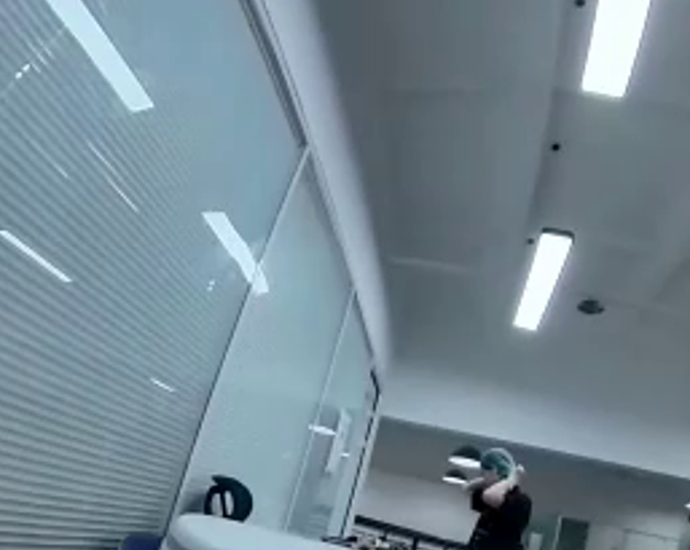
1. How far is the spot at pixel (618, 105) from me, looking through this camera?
Approximately 2.40 m
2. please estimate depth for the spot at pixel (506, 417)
Approximately 4.17 m
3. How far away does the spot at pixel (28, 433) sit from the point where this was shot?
Approximately 0.59 m
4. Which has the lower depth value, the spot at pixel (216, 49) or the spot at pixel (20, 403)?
The spot at pixel (20, 403)
